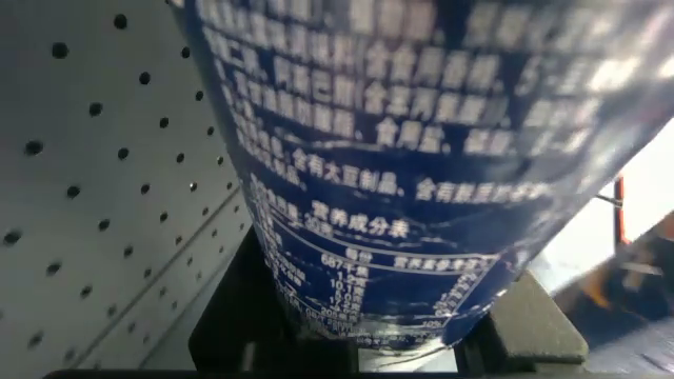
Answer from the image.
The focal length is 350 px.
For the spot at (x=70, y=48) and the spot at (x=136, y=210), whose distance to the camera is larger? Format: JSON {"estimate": "spot at (x=136, y=210)"}
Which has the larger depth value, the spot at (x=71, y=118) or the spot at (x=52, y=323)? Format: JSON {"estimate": "spot at (x=52, y=323)"}
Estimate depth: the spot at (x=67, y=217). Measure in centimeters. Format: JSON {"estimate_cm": 14.7}
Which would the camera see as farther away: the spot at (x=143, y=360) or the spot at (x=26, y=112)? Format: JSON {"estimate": "spot at (x=143, y=360)"}
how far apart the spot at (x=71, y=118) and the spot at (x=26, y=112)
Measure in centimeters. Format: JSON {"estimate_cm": 1.5}
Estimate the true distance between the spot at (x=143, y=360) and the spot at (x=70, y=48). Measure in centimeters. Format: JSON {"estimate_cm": 19.4}
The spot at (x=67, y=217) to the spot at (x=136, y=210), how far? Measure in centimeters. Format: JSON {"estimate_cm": 3.5}
